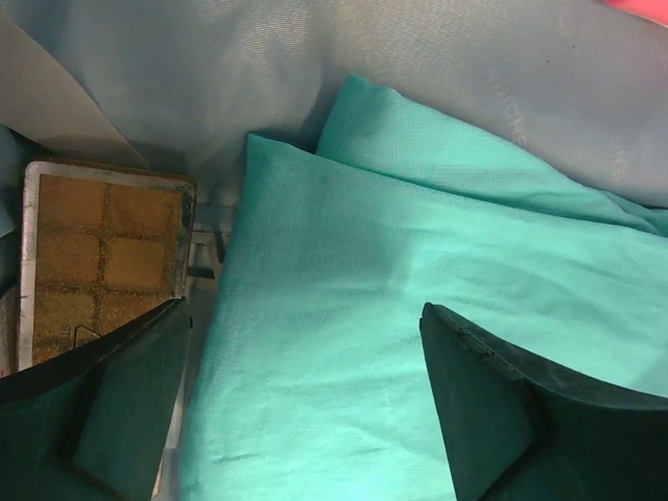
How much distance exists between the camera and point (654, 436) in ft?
0.164

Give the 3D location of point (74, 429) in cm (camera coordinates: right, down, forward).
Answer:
(-4.4, 3.1, 7.4)

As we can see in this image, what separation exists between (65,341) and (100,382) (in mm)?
82

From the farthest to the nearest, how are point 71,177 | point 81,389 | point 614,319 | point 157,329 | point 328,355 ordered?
point 614,319 → point 328,355 → point 71,177 → point 157,329 → point 81,389

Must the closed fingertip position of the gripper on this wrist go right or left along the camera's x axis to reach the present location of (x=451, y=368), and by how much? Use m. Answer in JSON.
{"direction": "right", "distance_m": 0.040}

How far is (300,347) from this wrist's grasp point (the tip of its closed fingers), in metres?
0.022

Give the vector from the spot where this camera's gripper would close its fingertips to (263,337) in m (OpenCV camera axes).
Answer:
(-0.015, 0.012, 0.011)

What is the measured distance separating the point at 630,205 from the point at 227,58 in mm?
180

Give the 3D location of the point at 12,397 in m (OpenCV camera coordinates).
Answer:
(-0.048, 0.022, 0.064)

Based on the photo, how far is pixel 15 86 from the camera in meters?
0.110

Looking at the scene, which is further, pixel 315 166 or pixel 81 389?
pixel 315 166

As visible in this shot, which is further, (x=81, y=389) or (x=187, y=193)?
(x=187, y=193)

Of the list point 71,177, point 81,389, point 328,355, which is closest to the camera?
point 81,389

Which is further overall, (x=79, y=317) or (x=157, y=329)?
(x=79, y=317)

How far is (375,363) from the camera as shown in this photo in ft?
0.577

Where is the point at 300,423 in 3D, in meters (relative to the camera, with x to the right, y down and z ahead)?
(-0.014, 0.068, 0.177)

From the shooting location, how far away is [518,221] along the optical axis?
0.551 feet

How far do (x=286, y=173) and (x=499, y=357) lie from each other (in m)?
0.083

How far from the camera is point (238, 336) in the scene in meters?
0.158

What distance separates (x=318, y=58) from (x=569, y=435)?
12.9cm

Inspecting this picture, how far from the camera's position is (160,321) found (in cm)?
11.6

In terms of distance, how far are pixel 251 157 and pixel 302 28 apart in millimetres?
45

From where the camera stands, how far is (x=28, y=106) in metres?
0.118

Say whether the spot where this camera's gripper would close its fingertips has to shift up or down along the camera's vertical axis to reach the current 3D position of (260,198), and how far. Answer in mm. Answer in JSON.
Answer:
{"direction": "up", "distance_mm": 35}

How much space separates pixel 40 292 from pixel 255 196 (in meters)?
0.077

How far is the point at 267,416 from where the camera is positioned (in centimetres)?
17.3

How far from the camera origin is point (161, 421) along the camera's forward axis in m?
0.117
